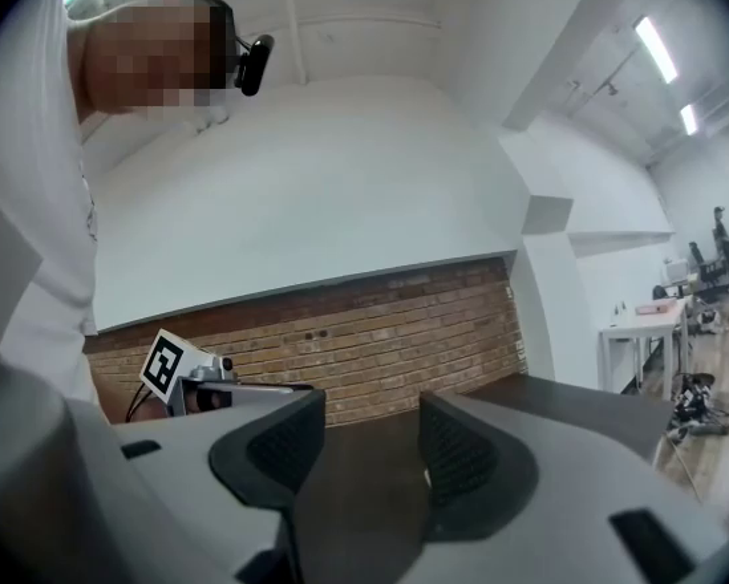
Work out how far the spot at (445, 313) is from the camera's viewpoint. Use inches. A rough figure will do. 38 inches
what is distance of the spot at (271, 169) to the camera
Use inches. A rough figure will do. 37 inches
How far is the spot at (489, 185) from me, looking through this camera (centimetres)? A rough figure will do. 96 centimetres
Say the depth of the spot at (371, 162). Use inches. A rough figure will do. 38 inches
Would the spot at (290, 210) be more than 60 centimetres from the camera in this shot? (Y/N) Y
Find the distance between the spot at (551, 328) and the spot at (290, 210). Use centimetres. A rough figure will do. 140 centimetres
